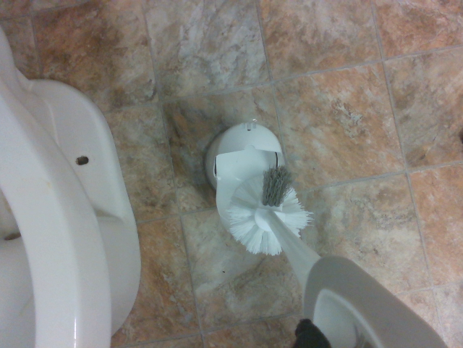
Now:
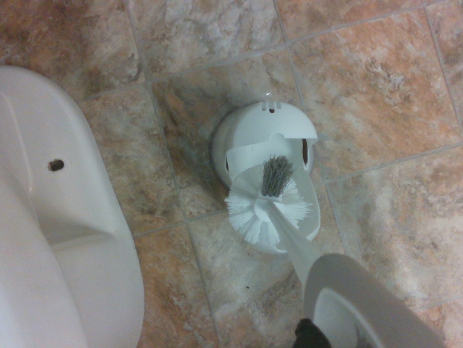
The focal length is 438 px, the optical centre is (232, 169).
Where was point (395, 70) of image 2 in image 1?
[355, 110]
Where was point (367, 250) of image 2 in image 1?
[322, 250]
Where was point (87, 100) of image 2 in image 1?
[112, 112]
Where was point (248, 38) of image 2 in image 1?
[242, 75]
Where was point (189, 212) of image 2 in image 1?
[183, 207]
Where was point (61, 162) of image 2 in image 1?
[87, 158]
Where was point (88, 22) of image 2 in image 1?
[118, 52]
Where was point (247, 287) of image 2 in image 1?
[223, 271]
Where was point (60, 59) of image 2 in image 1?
[93, 78]
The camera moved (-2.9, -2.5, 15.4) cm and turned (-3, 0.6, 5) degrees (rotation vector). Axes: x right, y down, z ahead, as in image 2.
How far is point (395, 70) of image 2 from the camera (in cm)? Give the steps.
Same point in image 1: (355, 110)
Lens distortion: small
Corrected for the turn = (355, 110) rotated by (3, -0.6, -5) degrees = (345, 76)
Shift in x = 345 - 395 = -50 px
Pixels from centre = 345 - 232 = 113 px
Depth = (focal length * move right - pixels from centre * move ahead) / shift = (438 * (-2.9) - 113 * 15.4) / (-50) = (-1270.2 - 1740.2) / (-50) = -3010.4 / (-50) = 60.2 cm
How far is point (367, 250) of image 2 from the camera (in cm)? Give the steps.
Same point in image 1: (322, 250)
Lens distortion: small
Corrected for the turn = (322, 250) rotated by (3, -0.6, -5) degrees = (322, 219)
Shift in x = 322 - 367 = -45 px
Pixels from centre = 322 - 232 = 90 px
Depth = (focal length * move right - pixels from centre * move ahead) / shift = (438 * (-2.9) - 90 * 15.4) / (-45) = (-1270.2 - 1386) / (-45) = -2656.2 / (-45) = 59.0 cm
